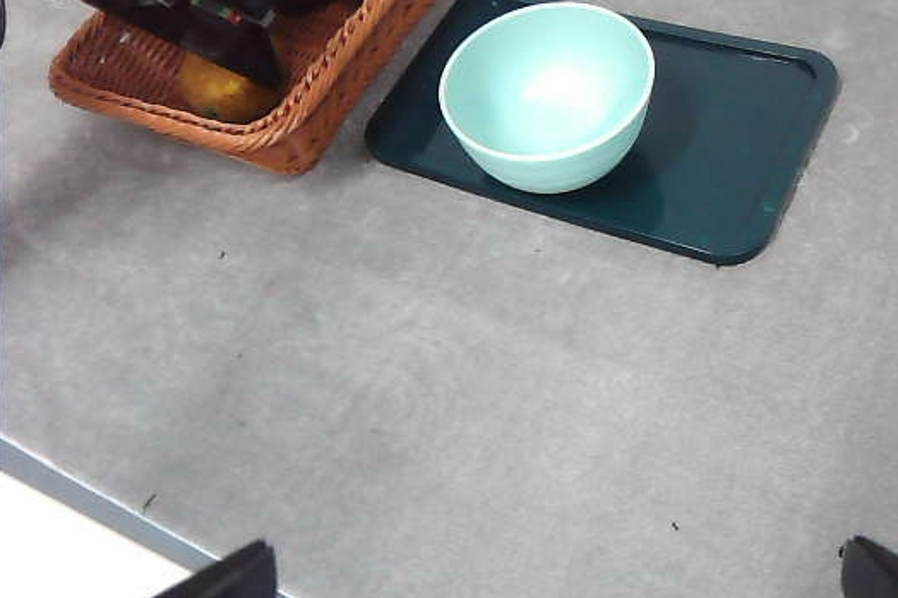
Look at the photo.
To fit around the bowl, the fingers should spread 11.9 cm.
